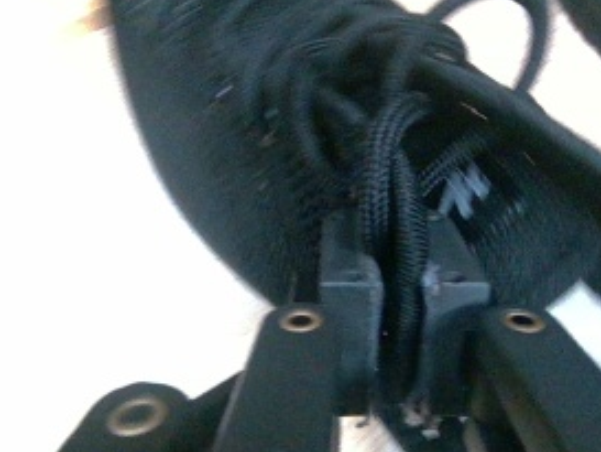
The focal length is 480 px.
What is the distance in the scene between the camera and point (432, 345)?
8.0cm

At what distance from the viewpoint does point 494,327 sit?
0.232 feet

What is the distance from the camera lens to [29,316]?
18.6 cm

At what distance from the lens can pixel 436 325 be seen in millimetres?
79

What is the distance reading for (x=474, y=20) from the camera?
7.75 inches

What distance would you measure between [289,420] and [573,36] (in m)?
0.206

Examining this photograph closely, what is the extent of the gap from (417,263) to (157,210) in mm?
130

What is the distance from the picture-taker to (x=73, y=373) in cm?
18.0

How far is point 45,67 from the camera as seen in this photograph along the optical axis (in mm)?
208

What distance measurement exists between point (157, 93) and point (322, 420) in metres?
0.161

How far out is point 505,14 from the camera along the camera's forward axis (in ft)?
0.644

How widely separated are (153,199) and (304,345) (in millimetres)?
139

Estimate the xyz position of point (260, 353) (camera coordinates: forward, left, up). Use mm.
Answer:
(67, 5, -18)

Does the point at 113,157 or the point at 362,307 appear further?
the point at 113,157

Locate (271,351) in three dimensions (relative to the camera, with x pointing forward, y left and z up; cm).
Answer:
(6.7, 0.4, -1.8)

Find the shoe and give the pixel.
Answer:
(390, 221)

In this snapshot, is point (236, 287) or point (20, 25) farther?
point (20, 25)
